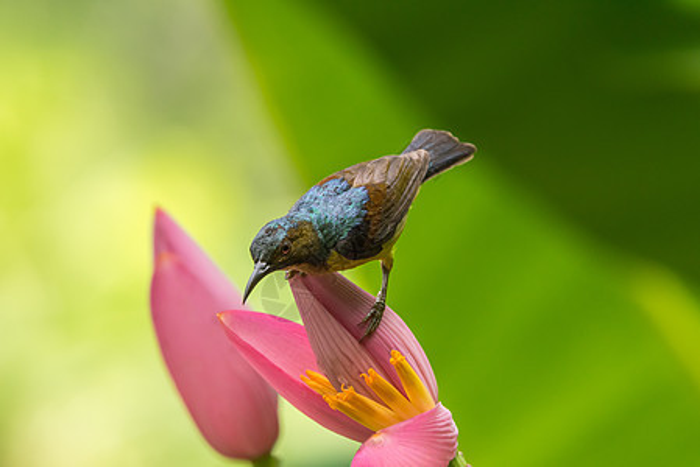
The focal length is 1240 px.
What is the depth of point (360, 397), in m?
0.54
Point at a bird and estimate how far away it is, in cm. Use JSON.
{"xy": [356, 217], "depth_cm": 52.5}
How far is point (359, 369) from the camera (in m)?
0.55
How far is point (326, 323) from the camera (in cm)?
53.5
